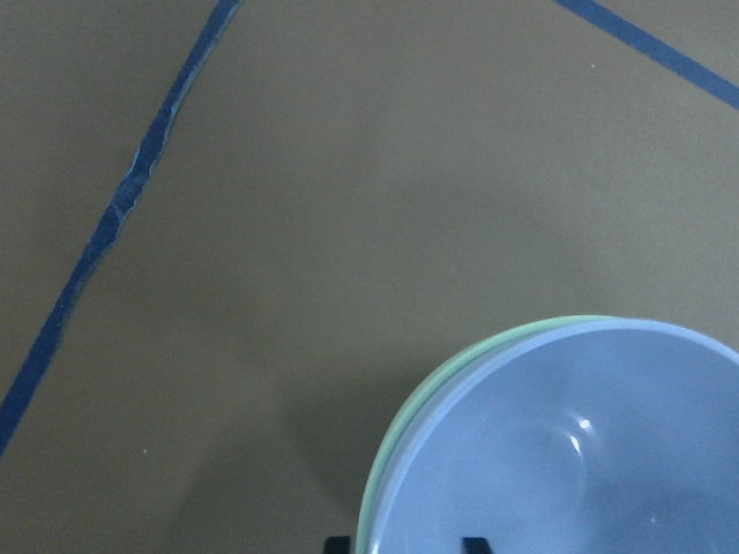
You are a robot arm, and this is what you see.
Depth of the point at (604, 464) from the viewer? around 21.2 cm
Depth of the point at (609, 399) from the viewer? around 20.3 cm
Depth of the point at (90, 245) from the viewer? around 22.3 cm
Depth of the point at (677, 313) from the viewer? around 24.8 cm
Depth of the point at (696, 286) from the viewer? around 24.9 cm
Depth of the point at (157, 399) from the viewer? around 22.5 cm
